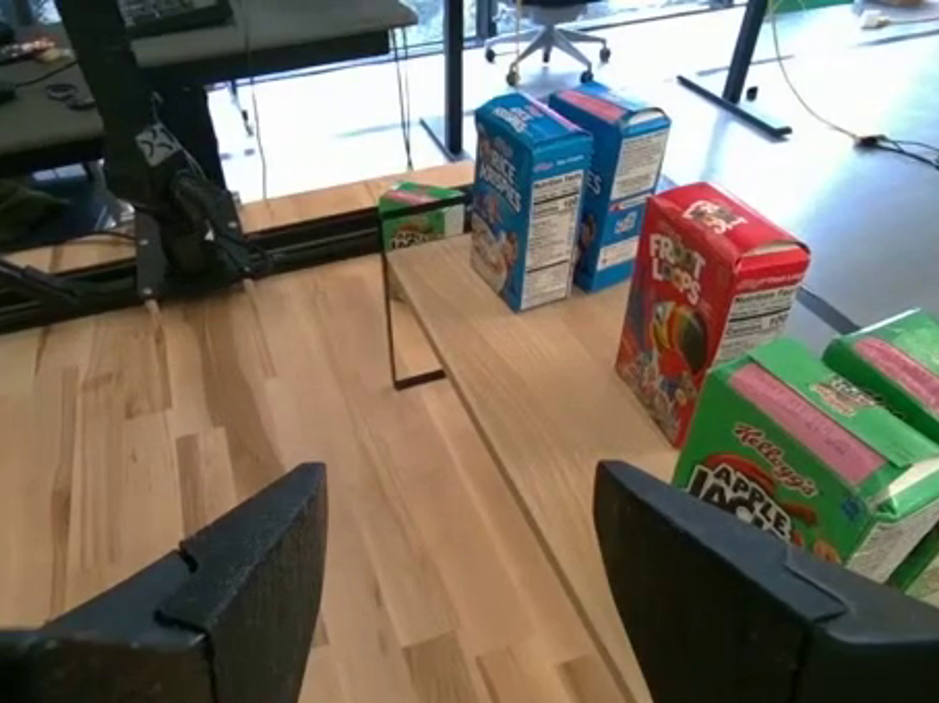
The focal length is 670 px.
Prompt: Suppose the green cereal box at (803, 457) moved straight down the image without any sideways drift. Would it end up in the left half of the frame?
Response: no

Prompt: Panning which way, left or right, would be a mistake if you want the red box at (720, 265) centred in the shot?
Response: left

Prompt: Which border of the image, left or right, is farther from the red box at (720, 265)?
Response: left

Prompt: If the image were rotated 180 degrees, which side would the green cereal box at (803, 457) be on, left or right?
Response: left

